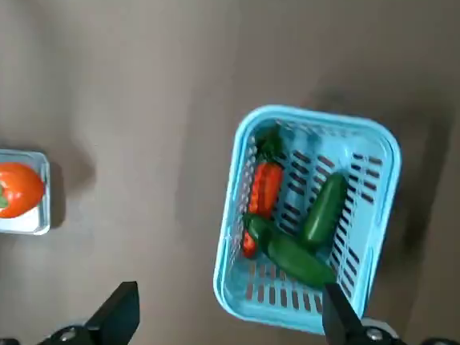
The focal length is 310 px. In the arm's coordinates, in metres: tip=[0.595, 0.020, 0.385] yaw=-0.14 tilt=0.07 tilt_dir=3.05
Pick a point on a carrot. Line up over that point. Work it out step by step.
Carrot: pixel (264, 192)
Spot straight below the gripper: (259, 184)
Offset right in the image ~ 0.007 m
Offset up in the image ~ -0.012 m
Image right, in the arm's axes = (cos(yaw), sin(yaw)) = (cos(-0.14), sin(-0.14)) = (0.990, -0.140)
Image up, in the arm's axes = (-sin(yaw), cos(yaw)) = (0.140, 0.990)
Move = offset right * image right + offset up * image up = 0.007 * (0.990, -0.140) + (-0.012) * (0.140, 0.990) = (0.005, -0.013) m
New position = tip + move = (0.595, 0.020) + (0.005, -0.013) = (0.600, 0.007) m
Distance to move = sqrt(0.005**2 + (-0.013)**2) = 0.014 m
Lined up before the move (within 0.02 m)? 0.014 < 0.02, so yes
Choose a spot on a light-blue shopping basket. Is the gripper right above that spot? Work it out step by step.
Light-blue shopping basket: pixel (232, 214)
Spot straight below the gripper: (259, 184)
Offset right in the image ~ -0.030 m
Offset up in the image ~ -0.023 m
Image right, in the arm's axes = (cos(yaw), sin(yaw)) = (cos(-0.14), sin(-0.14)) = (0.990, -0.140)
Image up, in the arm's axes = (-sin(yaw), cos(yaw)) = (0.140, 0.990)
Move = offset right * image right + offset up * image up = -0.030 * (0.990, -0.140) + (-0.023) * (0.140, 0.990) = (-0.033, -0.019) m
New position = tip + move = (0.595, 0.020) + (-0.033, -0.019) = (0.562, 0.001) m
Distance to move = sqrt((-0.033)**2 + (-0.019)**2) = 0.038 m
Lined up (within 0.02 m)? 0.038 >= 0.02, so no
